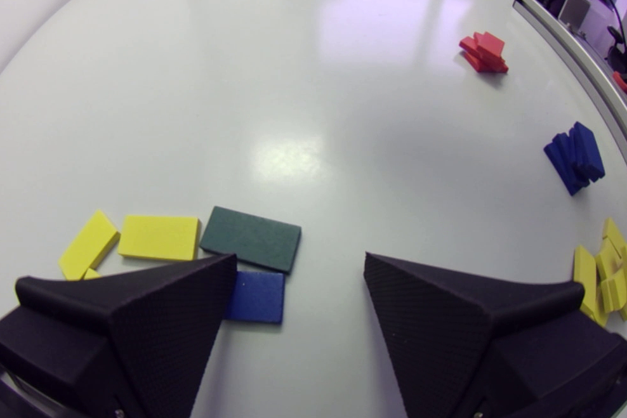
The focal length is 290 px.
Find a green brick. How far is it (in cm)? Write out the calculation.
Location: (261, 239)
Endpoints: (244, 261), (256, 216)
Size in the image = √((256 − 244)² + (261 − 216)²) = 47 px
Actual size ≈ 2.1 cm
Distance = focal length × actual size / size in the image = 290 × 2.1 / 47 = 13.0 cm
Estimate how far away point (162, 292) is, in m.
0.065
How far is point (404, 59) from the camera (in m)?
0.195
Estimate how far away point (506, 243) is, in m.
0.122
